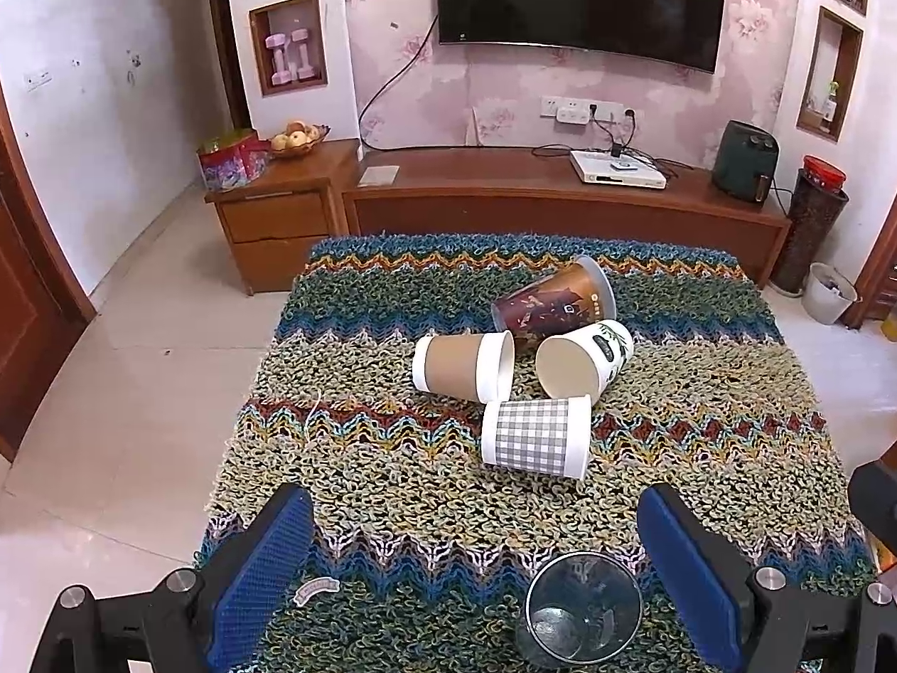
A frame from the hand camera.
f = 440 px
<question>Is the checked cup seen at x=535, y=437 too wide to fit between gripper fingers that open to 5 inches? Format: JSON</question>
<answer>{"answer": false}</answer>
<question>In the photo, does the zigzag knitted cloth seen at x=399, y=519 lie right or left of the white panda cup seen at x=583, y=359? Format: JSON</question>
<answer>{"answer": "left"}</answer>
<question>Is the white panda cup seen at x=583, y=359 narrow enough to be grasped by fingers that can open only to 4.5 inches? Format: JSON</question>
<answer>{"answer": true}</answer>
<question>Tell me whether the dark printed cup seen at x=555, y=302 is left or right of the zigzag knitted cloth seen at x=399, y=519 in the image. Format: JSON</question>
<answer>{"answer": "right"}</answer>
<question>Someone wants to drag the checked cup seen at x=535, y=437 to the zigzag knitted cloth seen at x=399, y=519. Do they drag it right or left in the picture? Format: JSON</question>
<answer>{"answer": "left"}</answer>
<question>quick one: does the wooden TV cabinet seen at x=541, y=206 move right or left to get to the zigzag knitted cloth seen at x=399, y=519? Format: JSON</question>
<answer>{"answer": "left"}</answer>
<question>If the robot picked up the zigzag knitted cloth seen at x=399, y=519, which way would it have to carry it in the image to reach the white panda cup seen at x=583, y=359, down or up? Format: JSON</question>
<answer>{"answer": "up"}</answer>
